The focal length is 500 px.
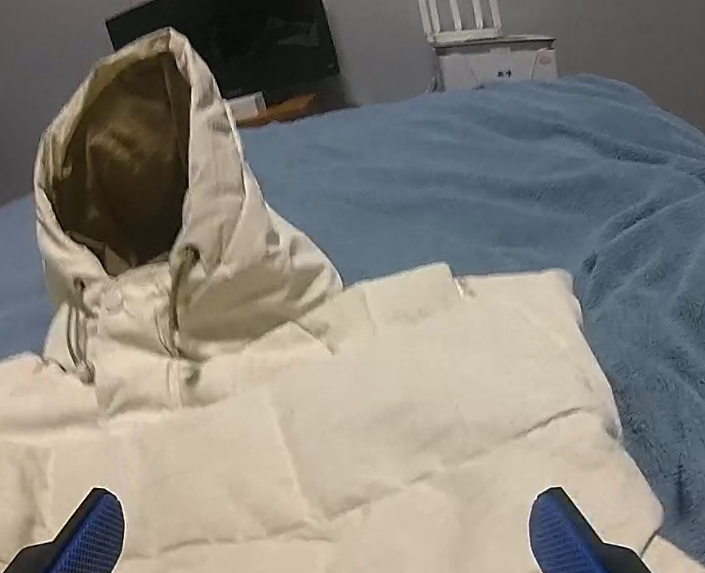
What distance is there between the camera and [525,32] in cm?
143.3

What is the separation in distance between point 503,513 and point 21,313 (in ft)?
1.804

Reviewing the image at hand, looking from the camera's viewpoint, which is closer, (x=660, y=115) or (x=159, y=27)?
(x=660, y=115)

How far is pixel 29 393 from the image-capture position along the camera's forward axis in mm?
331

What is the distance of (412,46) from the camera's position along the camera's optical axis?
4.940ft

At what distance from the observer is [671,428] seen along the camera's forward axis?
191 millimetres

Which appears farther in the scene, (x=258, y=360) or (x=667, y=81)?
(x=667, y=81)

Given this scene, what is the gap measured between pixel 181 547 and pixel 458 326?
7.22 inches

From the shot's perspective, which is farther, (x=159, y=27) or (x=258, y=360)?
(x=159, y=27)

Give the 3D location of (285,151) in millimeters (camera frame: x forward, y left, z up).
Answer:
(728, 97, 203)

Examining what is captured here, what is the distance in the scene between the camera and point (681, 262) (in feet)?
0.856

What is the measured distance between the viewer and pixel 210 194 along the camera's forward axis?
31.0cm

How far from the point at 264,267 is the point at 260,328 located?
0.133ft

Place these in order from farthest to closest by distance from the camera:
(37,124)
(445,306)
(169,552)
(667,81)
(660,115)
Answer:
(37,124), (667,81), (660,115), (445,306), (169,552)

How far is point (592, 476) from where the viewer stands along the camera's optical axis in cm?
15.8

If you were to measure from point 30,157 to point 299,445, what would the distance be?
2199 mm

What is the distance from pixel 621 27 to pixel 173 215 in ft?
5.401

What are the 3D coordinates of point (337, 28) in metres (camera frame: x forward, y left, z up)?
(1.504, 0.041, 0.859)

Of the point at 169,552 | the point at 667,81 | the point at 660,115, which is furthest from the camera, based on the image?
the point at 667,81

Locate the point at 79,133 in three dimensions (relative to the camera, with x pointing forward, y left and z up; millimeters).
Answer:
(409, 253, 153)

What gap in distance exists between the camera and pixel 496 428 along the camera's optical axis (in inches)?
7.61

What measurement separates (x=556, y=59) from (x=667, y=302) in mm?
1527

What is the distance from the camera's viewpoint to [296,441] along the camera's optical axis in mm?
224
